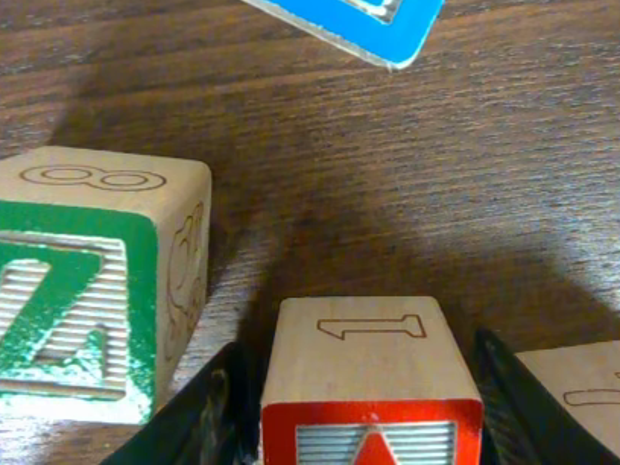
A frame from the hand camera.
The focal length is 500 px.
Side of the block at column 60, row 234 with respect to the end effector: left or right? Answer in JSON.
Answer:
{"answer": "left"}
